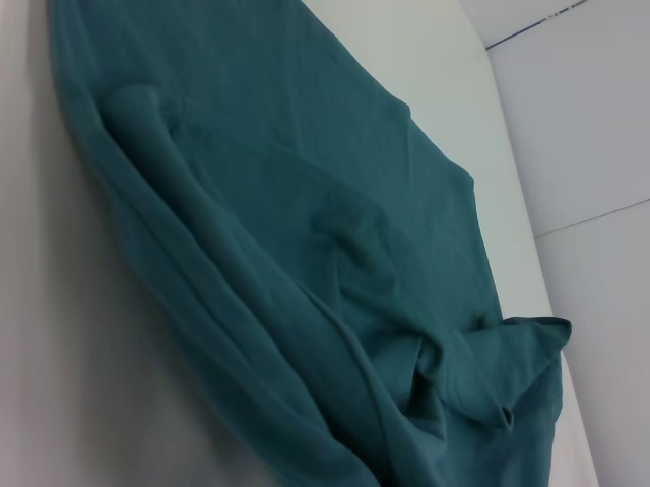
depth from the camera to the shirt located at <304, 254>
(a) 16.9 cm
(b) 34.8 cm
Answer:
b
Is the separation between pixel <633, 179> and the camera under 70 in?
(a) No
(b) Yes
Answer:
b
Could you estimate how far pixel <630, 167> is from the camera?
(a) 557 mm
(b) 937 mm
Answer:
b
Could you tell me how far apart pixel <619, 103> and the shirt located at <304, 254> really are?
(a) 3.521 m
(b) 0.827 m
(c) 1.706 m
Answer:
b
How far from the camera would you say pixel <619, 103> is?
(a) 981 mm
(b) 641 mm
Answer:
a
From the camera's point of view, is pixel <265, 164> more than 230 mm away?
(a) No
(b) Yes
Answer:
b
